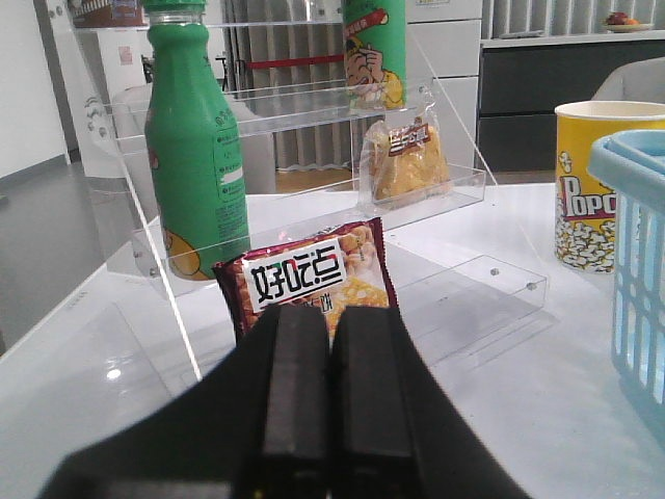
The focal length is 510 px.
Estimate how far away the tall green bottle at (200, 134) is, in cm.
35.3
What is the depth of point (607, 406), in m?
0.381
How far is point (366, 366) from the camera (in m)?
0.089
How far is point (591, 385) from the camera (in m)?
0.404
